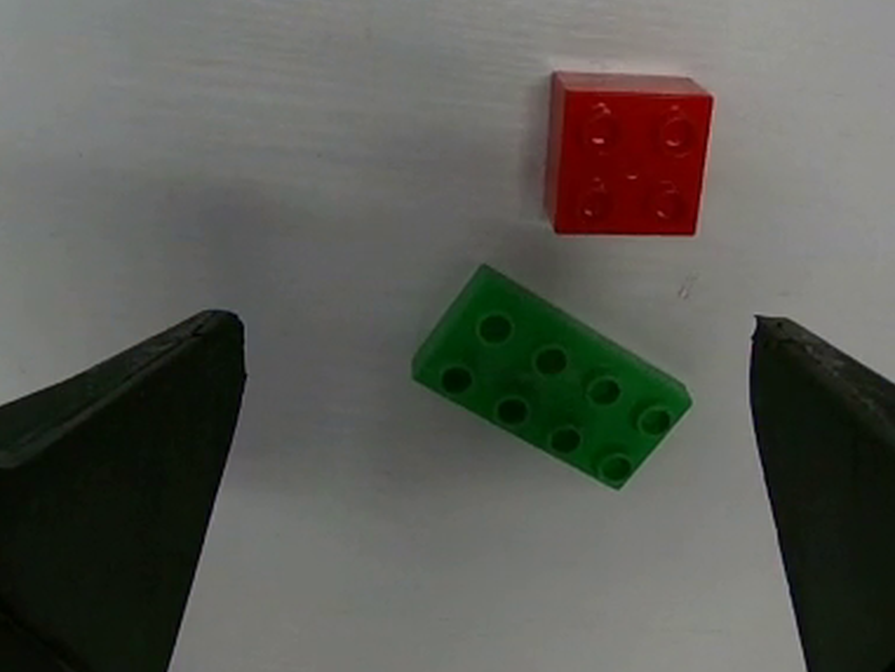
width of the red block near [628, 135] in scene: 33 millimetres
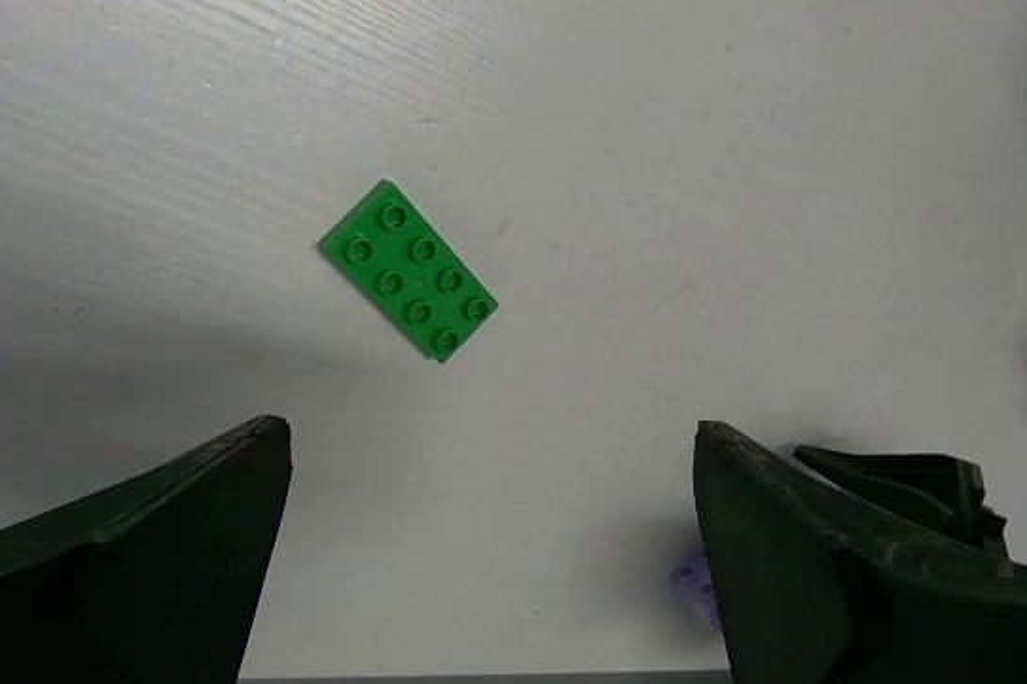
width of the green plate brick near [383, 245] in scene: 31 millimetres
